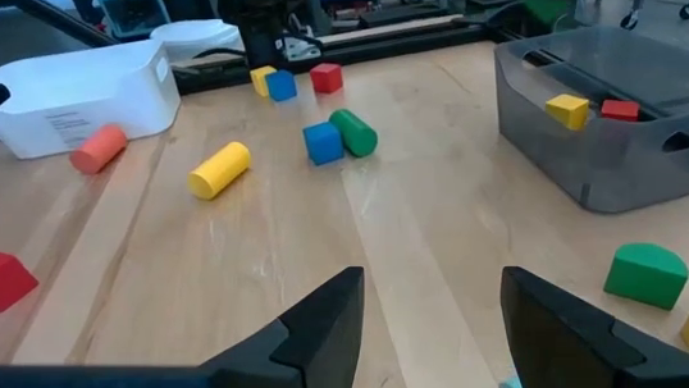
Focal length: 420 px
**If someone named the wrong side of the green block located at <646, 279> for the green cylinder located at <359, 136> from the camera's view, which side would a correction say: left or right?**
Left

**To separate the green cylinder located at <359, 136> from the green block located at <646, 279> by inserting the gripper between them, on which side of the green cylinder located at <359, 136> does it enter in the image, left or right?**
Right

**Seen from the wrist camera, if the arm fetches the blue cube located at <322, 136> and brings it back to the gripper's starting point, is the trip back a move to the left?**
No

